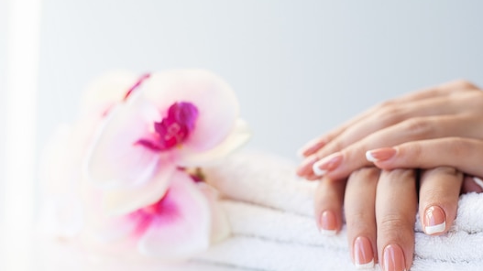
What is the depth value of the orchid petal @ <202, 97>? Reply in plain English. 17 in from the camera.
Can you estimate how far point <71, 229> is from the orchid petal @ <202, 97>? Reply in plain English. 4 in
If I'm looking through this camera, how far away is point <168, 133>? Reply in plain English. Close to 17 in.
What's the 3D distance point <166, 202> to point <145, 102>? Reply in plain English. Roughly 2 in in a straight line.
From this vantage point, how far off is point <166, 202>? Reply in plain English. 18 in.
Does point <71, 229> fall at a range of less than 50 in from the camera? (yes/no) Yes
